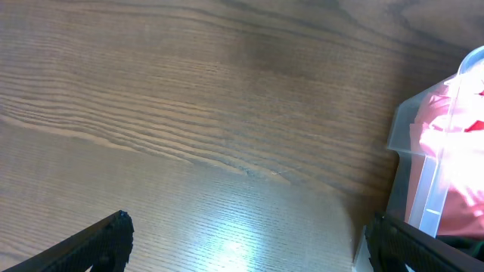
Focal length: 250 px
Question: To get my fingers lined up with the pink cloth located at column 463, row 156, which way and how far do I move sideways?
A: left 0.196 m
B: right 0.196 m
Answer: B

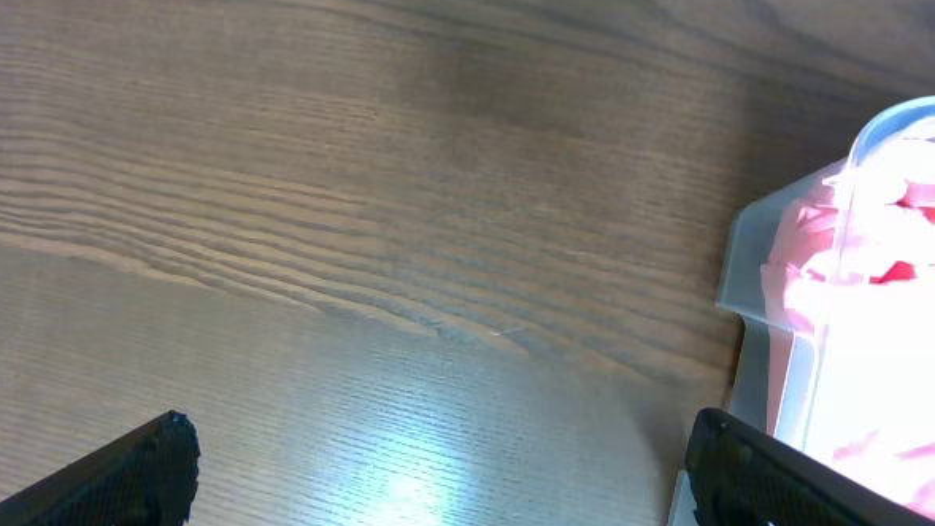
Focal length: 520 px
Question: To get my fingers lined up with the pink cloth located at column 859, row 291, which way and how far do I move sideways?
A: left 0.178 m
B: right 0.178 m
Answer: B

